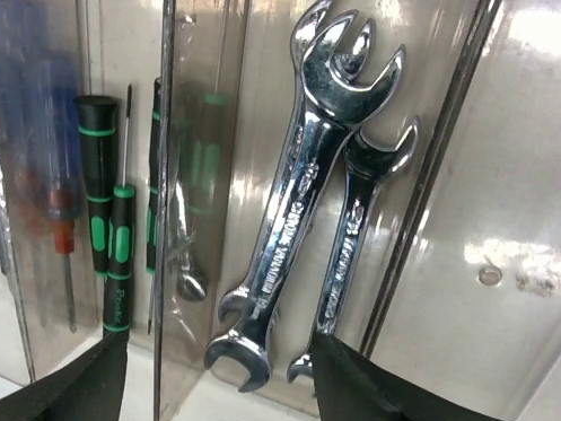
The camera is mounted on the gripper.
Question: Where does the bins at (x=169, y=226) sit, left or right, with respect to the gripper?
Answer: left

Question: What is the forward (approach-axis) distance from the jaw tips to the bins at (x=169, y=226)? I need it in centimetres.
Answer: 4.9 cm

